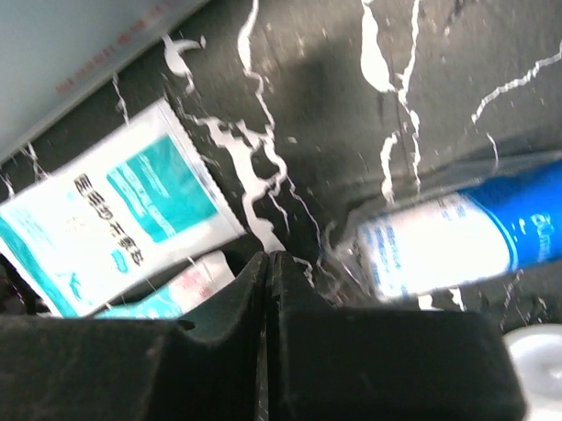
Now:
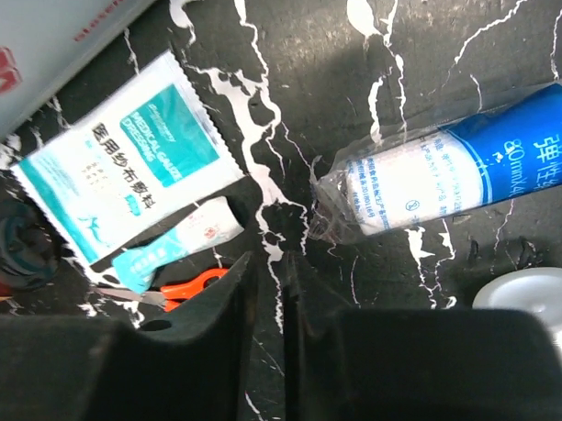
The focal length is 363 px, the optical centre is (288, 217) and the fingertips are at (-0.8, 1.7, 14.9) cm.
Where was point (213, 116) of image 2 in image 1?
[212, 168]
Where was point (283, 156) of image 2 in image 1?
[288, 212]
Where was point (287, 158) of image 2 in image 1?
[292, 214]
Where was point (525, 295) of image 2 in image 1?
[541, 357]
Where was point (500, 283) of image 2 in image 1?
[513, 340]
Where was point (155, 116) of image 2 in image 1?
[146, 169]
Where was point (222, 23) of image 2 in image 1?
[224, 71]
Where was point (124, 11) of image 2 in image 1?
[114, 60]
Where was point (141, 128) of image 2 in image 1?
[131, 181]
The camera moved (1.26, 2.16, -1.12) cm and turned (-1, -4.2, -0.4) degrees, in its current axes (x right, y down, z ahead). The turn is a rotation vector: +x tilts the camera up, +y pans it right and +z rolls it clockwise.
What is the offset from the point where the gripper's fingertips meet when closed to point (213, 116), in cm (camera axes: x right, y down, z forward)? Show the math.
In image 1: (212, 168)
Lens distortion: small
With the camera's turn undone = (212, 168) rotated by (1, 4.2, 0.4) degrees = (240, 162)
Disparity in y = 162 - 116 = 46 px
Pixels from centre = 162 - 217 = -55 px
Depth = (focal length · move down - pixels from centre · move ahead) / disparity = (363 · 2.16 - (-55) · (-1.12)) / 46 = (784.08 - 61.6) / 46 = 722.48 / 46 = 15.7 cm
Right of the camera = (x - centre x) · depth / focal length = (213 - 288) · 15.7 / 363 = -3.2 cm
Down from the camera = (y - centre y) · depth / focal length = (116 - 217) · 15.7 / 363 = -4.4 cm
From the fingertips = (right, down, depth) - fingertips = (-3.2, -4.4, 15.7) - (-0.8, 1.7, 14.9) = (-2.4, -6.1, 0.8) cm
Is that point where the fingertips would close? no
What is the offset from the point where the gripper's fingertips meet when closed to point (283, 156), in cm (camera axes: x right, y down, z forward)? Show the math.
In image 1: (288, 212)
Lens distortion: small
With the camera's turn undone = (288, 212) rotated by (1, 4.2, 0.4) degrees = (315, 206)
Disparity in y = 206 - 156 = 50 px
Pixels from centre = 206 - 217 = -11 px
Depth = (focal length · move down - pixels from centre · move ahead) / disparity = (363 · 2.16 - (-11) · (-1.12)) / 50 = (784.08 - 12.32) / 50 = 771.76 / 50 = 15.4 cm
Right of the camera = (x - centre x) · depth / focal length = (283 - 288) · 15.4 / 363 = -0.2 cm
Down from the camera = (y - centre y) · depth / focal length = (156 - 217) · 15.4 / 363 = -2.6 cm
From the fingertips = (right, down, depth) - fingertips = (-0.2, -2.6, 15.4) - (-0.8, 1.7, 14.9) = (0.6, -4.3, 0.5) cm
Is that point where the fingertips would close? no
